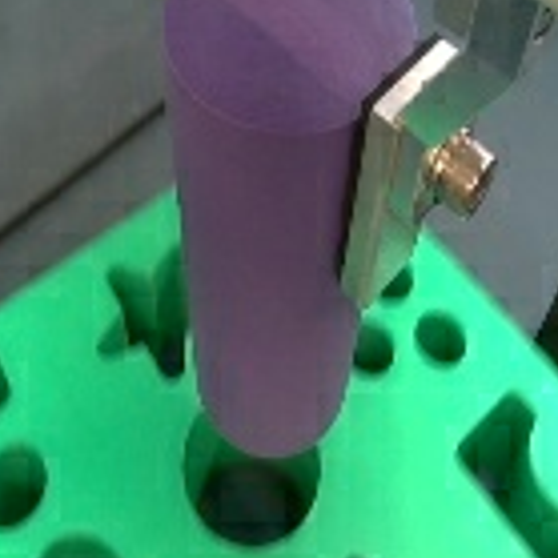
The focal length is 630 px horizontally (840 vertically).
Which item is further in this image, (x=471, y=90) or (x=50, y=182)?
(x=50, y=182)

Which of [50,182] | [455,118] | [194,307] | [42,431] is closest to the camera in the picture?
[455,118]

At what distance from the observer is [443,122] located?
0.107 meters

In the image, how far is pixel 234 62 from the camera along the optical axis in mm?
117

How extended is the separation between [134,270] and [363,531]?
133 mm

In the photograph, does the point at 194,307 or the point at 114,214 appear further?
the point at 114,214

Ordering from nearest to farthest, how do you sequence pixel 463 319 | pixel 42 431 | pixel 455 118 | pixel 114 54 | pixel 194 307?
pixel 455 118 < pixel 194 307 < pixel 42 431 < pixel 463 319 < pixel 114 54

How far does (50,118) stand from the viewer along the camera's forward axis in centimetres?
36.0

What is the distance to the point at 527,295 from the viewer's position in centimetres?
35.1

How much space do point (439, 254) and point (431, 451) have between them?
7.8 centimetres

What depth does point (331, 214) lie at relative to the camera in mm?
125

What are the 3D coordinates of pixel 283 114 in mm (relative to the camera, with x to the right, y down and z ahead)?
(1, -22, 111)

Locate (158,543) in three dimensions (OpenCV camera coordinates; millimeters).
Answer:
(-44, 72, 223)

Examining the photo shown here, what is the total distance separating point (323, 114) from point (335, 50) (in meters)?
0.013

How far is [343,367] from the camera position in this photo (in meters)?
0.171

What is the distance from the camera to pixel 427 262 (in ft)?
0.963

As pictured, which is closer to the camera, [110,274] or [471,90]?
[471,90]

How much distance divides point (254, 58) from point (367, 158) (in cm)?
2.5

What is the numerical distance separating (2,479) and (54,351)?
0.145 feet

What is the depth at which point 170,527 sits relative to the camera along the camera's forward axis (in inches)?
8.92

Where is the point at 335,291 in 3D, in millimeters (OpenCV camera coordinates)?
(12, 2, 142)

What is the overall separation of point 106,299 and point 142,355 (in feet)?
0.096

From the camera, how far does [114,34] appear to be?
384 mm
